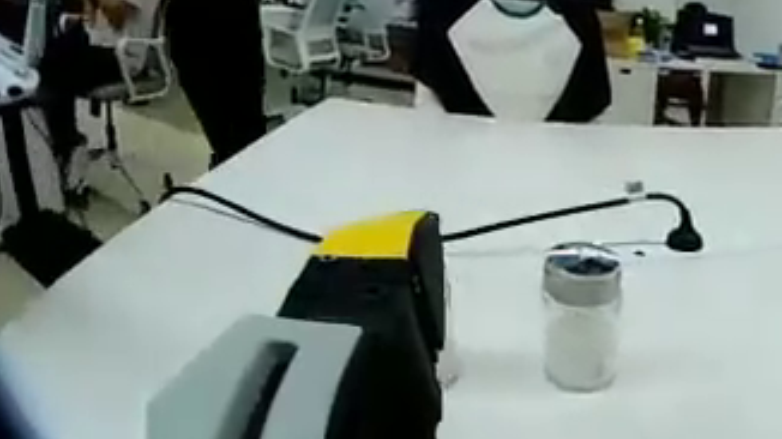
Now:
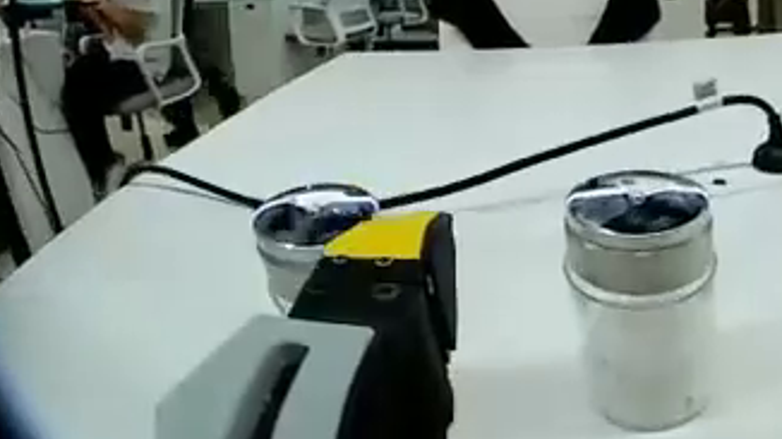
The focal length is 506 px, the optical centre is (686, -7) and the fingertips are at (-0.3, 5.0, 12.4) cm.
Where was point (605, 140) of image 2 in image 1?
[551, 217]
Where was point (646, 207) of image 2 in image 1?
[587, 262]
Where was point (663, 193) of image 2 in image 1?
[596, 256]
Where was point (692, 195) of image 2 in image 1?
[612, 260]
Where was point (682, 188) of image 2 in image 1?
[607, 255]
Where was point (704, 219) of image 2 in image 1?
[616, 272]
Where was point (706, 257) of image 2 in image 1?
[616, 292]
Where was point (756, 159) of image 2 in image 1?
[669, 240]
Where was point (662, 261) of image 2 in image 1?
[596, 290]
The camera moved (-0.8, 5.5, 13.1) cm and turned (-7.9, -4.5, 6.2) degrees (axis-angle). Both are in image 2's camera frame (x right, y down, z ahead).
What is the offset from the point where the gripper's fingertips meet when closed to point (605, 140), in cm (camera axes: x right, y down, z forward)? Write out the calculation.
Match in image 1: (551, 217)
Lens distortion: too large to triangulate
Depth ≈ 31.5 cm
Right of the camera ≈ -5.2 cm
Down from the camera ≈ 9.5 cm
From the fingertips = (right, down, depth) - fingertips = (-5.2, 9.5, 31.5) - (-0.3, 5.0, 12.4) = (-4.9, 4.5, 19.1) cm
If I closed now, would that point be between the fingertips? no
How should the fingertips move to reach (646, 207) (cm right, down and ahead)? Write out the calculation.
Match in image 1: (587, 262)
Lens distortion: too large to triangulate
Depth ≈ 13.2 cm
Right of the camera ≈ -1.1 cm
Down from the camera ≈ 6.0 cm
From the fingertips = (right, down, depth) - fingertips = (-1.1, 6.0, 13.2) - (-0.3, 5.0, 12.4) = (-0.8, 1.0, 0.8) cm
If I closed now, would that point be between the fingertips? maybe
